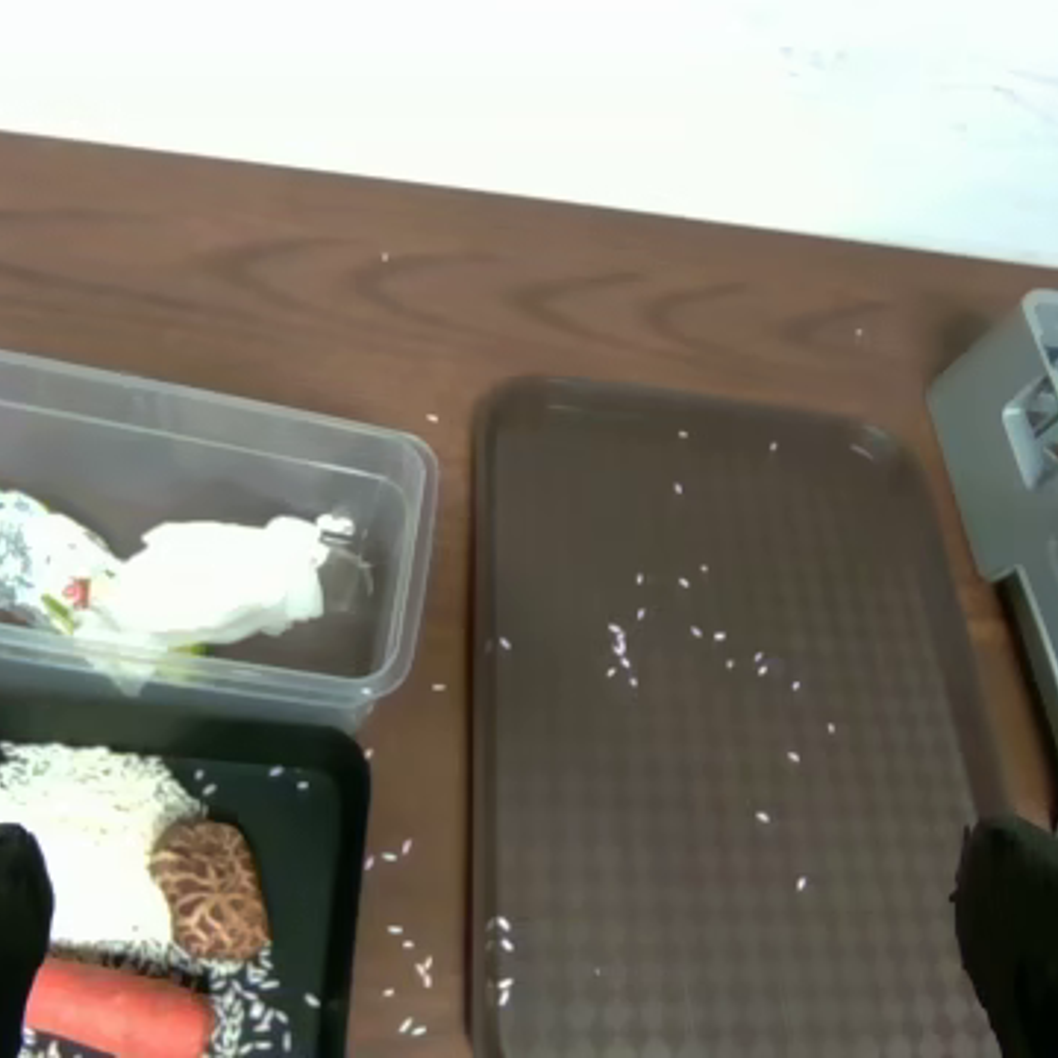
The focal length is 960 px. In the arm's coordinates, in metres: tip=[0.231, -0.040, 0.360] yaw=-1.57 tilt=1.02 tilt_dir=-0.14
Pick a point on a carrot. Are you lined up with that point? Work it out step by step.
Carrot: at (116, 1012)
Where the gripper would land if it went straight down: (296, 1043)
Gap right in the picture ≈ -0.071 m
Gap up in the picture ≈ 0.007 m
Picture right, in the arm's axes = (cos(yaw), sin(yaw)) = (cos(-1.57), sin(-1.57)) = (0.001, -1.000)
Picture up, in the arm's axes = (-sin(yaw), cos(yaw)) = (1.000, 0.001)
Move = gap right × picture right + gap up × picture up = -0.071 × (0.001, -1.000) + 0.007 × (1.000, 0.001) = (0.007, 0.071) m
Goal = tip + move = (0.231, -0.040) + (0.007, 0.071) = (0.238, 0.031) m
Length of the move = √(0.007² + 0.071²) = 0.071 m
Lined up (within 0.02 m)? 0.071 ≥ 0.02, so no
